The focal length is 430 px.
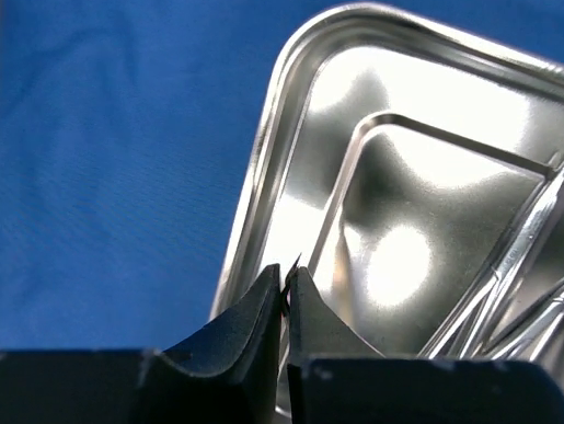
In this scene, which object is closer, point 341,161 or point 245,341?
point 245,341

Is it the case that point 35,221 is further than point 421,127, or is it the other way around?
point 35,221

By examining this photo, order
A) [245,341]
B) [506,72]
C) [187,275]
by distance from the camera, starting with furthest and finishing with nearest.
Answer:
[187,275], [506,72], [245,341]

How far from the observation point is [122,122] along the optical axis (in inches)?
7.99

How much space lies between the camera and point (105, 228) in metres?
0.222

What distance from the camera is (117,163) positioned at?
0.210m

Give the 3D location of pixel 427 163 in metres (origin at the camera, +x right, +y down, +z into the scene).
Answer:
(0.062, -0.020, 0.180)

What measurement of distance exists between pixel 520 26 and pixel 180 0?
5.32 inches

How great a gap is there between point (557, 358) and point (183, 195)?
0.639ft

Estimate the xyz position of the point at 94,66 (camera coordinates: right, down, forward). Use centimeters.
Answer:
(-8.4, -6.5, 19.9)

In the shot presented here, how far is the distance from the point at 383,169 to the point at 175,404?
15.7 centimetres

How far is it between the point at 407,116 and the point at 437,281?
0.077 meters

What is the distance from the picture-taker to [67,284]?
0.781 ft

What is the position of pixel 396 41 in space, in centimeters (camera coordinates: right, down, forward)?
(4.4, -6.6, 16.5)

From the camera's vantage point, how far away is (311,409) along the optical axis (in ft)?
0.101

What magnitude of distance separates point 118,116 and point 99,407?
191 mm

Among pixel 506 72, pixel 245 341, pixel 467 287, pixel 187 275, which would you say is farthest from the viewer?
pixel 187 275

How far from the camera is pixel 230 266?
0.202 meters

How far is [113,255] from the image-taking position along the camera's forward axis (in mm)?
227

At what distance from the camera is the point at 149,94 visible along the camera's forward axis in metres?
0.196

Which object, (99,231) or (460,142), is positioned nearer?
(460,142)

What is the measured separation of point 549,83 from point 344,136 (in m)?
0.081

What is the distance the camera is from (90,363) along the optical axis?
34mm
